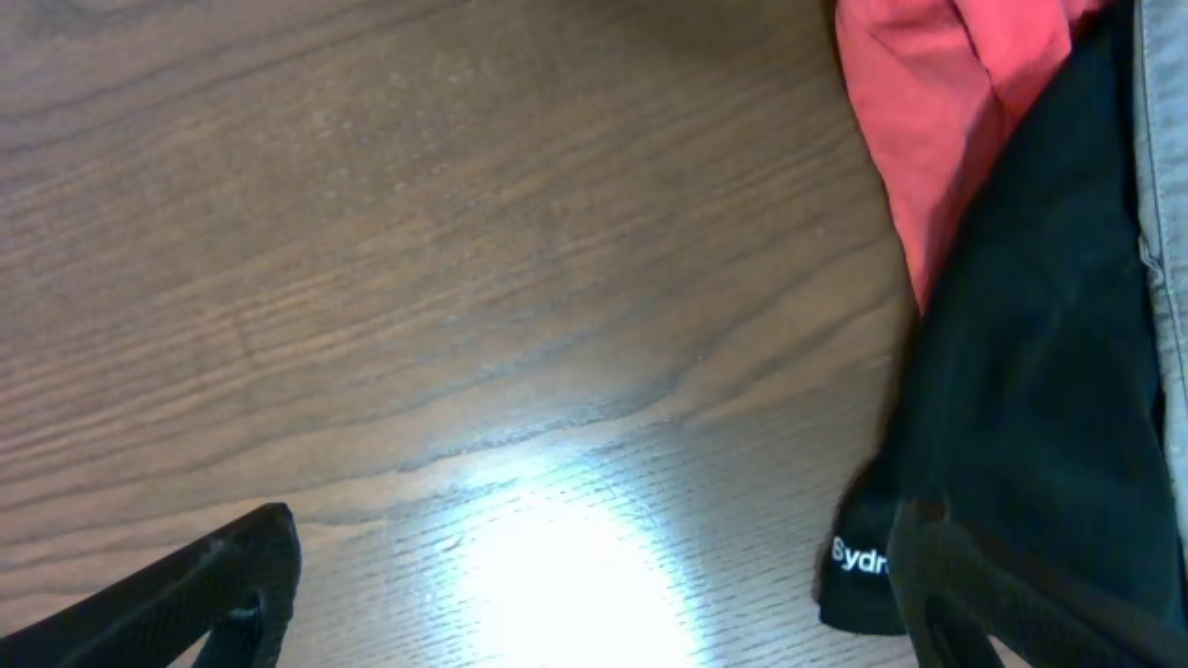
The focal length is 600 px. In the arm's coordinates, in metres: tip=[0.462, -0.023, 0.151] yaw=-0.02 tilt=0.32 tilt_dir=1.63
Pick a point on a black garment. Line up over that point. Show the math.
Black garment: at (1021, 446)
Spot straight below the gripper: (599, 374)
Gap right in the image: about 0.166 m
Gap up in the image: about -0.023 m
Image right, in the arm's axes = (cos(yaw), sin(yaw)) = (cos(-0.02), sin(-0.02)) = (1.000, -0.020)
Image up, in the arm's axes = (-sin(yaw), cos(yaw)) = (0.020, 1.000)
Move = gap right * image right + gap up * image up = 0.166 * (1.000, -0.020) + (-0.023) * (0.020, 1.000) = (0.166, -0.026) m
New position = tip + move = (0.462, -0.023) + (0.166, -0.026) = (0.628, -0.049) m
Length of the move = sqrt(0.166^2 + (-0.026)^2) = 0.168 m
Lined up before the move (within 0.02 m)? 0.168 >= 0.02, so no
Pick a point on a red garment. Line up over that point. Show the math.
Red garment: at (951, 62)
Spot straight below the gripper: (599, 374)
Gap right in the image: about 0.130 m
Gap up in the image: about 0.123 m
Image right, in the arm's axes = (cos(yaw), sin(yaw)) = (cos(-0.02), sin(-0.02)) = (1.000, -0.020)
Image up, in the arm's axes = (-sin(yaw), cos(yaw)) = (0.020, 1.000)
Move = gap right * image right + gap up * image up = 0.130 * (1.000, -0.020) + 0.123 * (0.020, 1.000) = (0.132, 0.120) m
New position = tip + move = (0.462, -0.023) + (0.132, 0.120) = (0.594, 0.097) m
Length of the move = sqrt(0.132^2 + 0.120^2) = 0.178 m
Lined up before the move (within 0.02 m)? 0.178 >= 0.02, so no
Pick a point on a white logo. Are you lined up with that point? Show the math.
White logo: at (867, 559)
Spot straight below the gripper: (599, 374)
Gap right in the image: about 0.114 m
Gap up in the image: about -0.075 m
Image right, in the arm's axes = (cos(yaw), sin(yaw)) = (cos(-0.02), sin(-0.02)) = (1.000, -0.020)
Image up, in the arm's axes = (-sin(yaw), cos(yaw)) = (0.020, 1.000)
Move = gap right * image right + gap up * image up = 0.114 * (1.000, -0.020) + (-0.075) * (0.020, 1.000) = (0.113, -0.077) m
New position = tip + move = (0.462, -0.023) + (0.113, -0.077) = (0.575, -0.100) m
Length of the move = sqrt(0.113^2 + (-0.077)^2) = 0.137 m
Lined up (within 0.02 m)? 0.137 >= 0.02, so no
